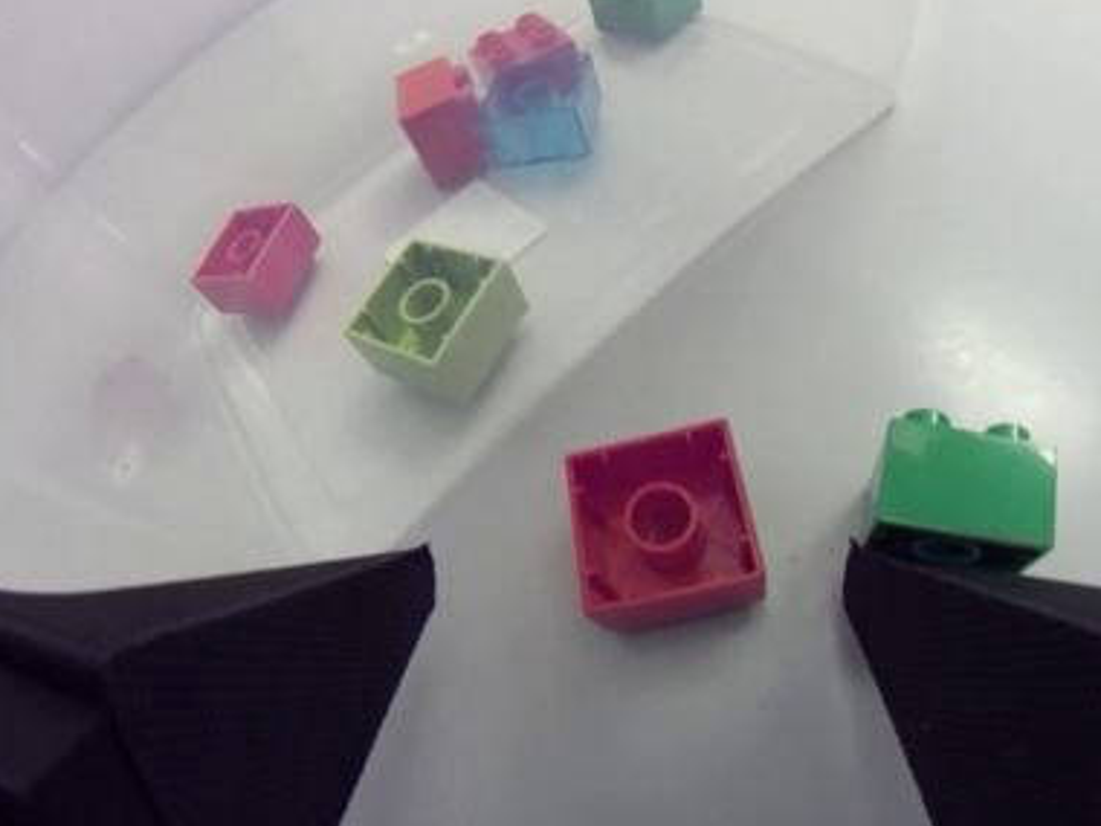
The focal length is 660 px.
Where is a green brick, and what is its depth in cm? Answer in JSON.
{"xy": [436, 323], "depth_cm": 14.6}
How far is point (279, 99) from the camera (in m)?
0.284
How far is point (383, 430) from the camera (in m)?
0.162
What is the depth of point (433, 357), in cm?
15.1
